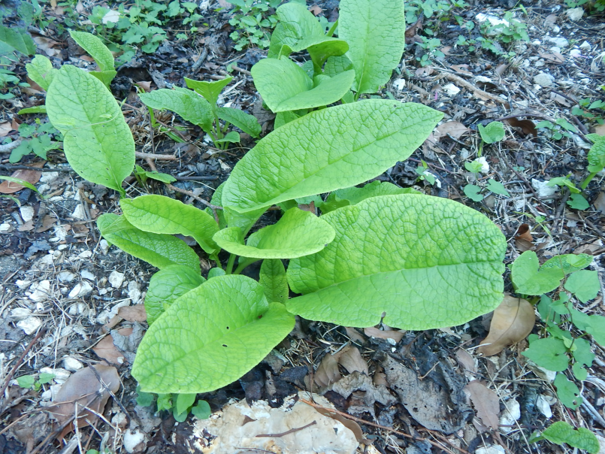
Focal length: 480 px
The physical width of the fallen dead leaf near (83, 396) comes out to four centimetres.
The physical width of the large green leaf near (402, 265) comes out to eleven centimetres.
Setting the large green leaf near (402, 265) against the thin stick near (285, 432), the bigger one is the large green leaf.
